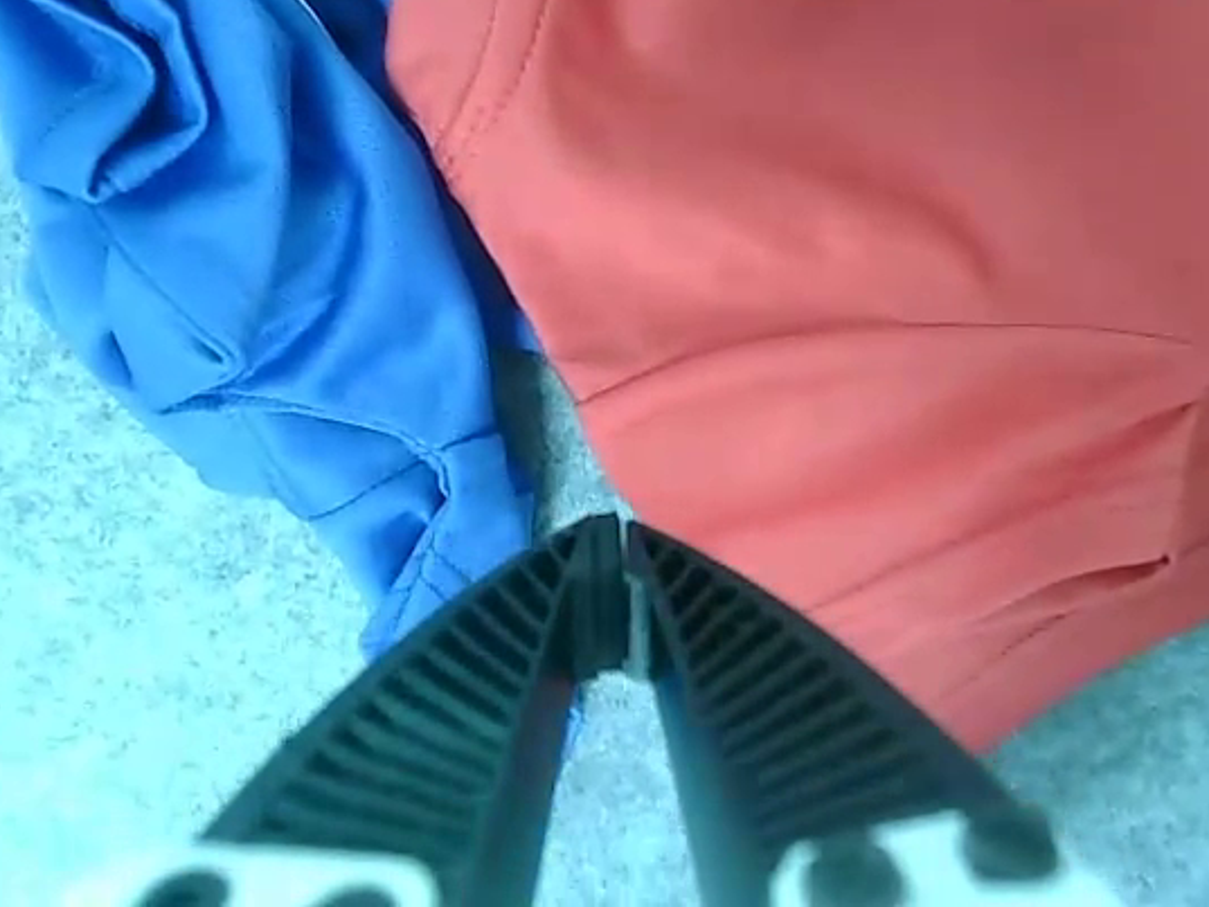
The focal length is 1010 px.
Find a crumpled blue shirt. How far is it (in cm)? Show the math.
Location: (215, 165)
Opposite edges: (29, 260), (451, 205)
Size in the image = sqrt((451 - 29)^2 + (260 - 205)^2) = 426 px
Actual size ≈ 7.5 cm
Depth = focal length * actual size / size in the image = 1010 * 7.5 / 426 = 17.8 cm
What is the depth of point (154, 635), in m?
0.253
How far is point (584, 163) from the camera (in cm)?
19.3
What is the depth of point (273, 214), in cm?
16.5
